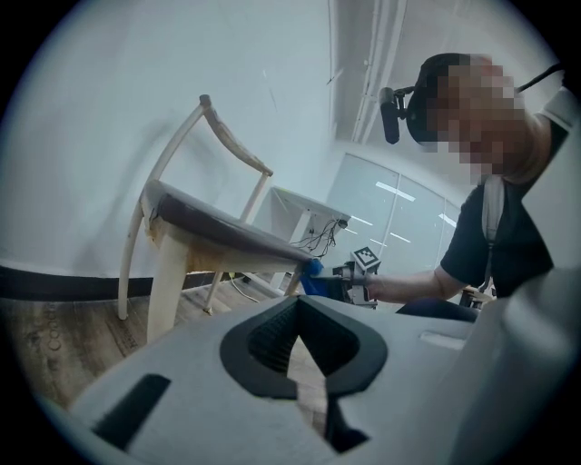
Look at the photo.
### What is the distance between the camera and the curved pale backrest rail at <231, 137>?
The curved pale backrest rail at <231, 137> is at a depth of 41.0cm.

### What's the camera's distance to the spot at <174, 279>?
In this image, the depth of the spot at <174, 279> is roughly 9.3cm.

### Where along the depth axis is the spot at <411, 153>, counting from the camera?
The spot at <411, 153> sits 206.6cm from the camera.

### The spot at <197, 148> or the spot at <353, 131>, which one's closer?
Checking the spot at <353, 131> against the spot at <197, 148>, the one with less depth is the spot at <197, 148>.

### Tell me the distance from the camera to the spot at <262, 174>.
The spot at <262, 174> lies at roughly 55.9cm from the camera.

### Using depth, how far is the spot at <174, 279> from the curved pale backrest rail at <231, 137>?
The distance from the spot at <174, 279> to the curved pale backrest rail at <231, 137> is 50.6cm.

### Estimate depth: the spot at <181, 181>.
The distance from the camera to the spot at <181, 181> is 38.2cm.

